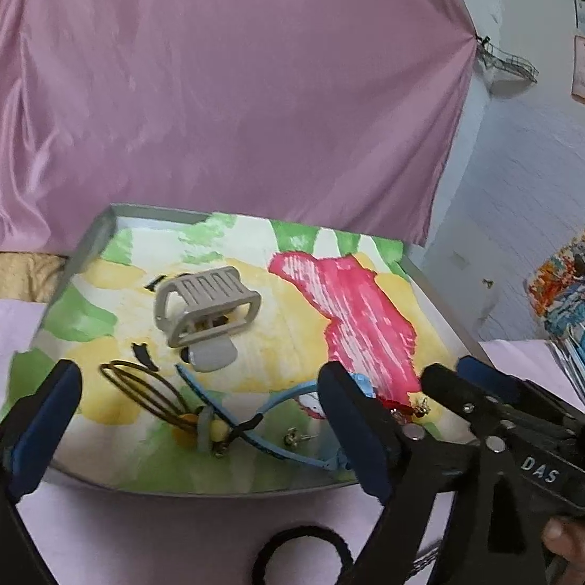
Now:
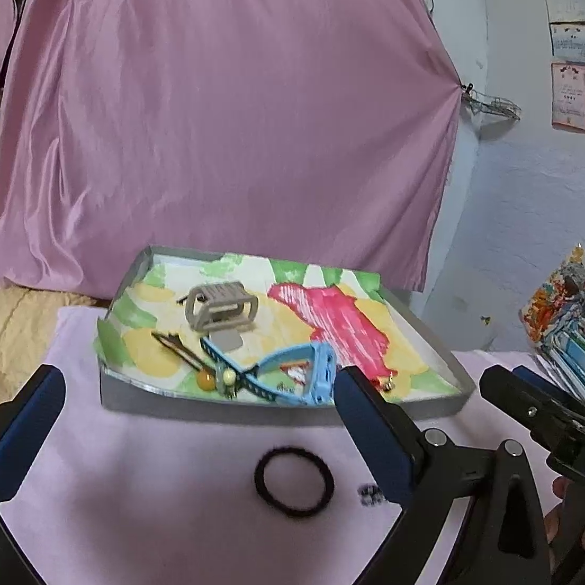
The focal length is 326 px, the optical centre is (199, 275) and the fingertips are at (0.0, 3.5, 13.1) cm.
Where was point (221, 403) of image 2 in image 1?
[203, 497]
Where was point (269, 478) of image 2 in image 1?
[271, 576]
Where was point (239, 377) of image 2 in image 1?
[233, 430]
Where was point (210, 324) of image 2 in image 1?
[191, 334]
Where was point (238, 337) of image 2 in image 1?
[230, 346]
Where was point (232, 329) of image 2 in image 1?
[222, 335]
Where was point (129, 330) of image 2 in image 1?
[74, 347]
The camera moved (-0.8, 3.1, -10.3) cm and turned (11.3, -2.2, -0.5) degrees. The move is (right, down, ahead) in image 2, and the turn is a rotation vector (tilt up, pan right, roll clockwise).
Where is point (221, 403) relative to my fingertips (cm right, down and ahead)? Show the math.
Match in image 1: (203, 497)
Lens distortion: too large to triangulate
Estimated depth ≈ 19.7 cm
Right of the camera ≈ 1.4 cm
Down from the camera ≈ 8.2 cm
Offset = (right, down, depth) − fingertips = (1.4, 8.2, 19.7) − (0.0, 3.5, 13.1) = (1.4, 4.7, 6.6) cm
Would the fingertips close on that exact spot? no
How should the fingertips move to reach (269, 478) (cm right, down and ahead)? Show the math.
Match in image 1: (271, 576)
Lens distortion: too large to triangulate
Estimated depth ≈ 17.6 cm
Right of the camera ≈ 4.4 cm
Down from the camera ≈ 13.0 cm
Offset = (right, down, depth) − fingertips = (4.4, 13.0, 17.6) − (0.0, 3.5, 13.1) = (4.4, 9.5, 4.5) cm
Would the fingertips close on that exact spot? no
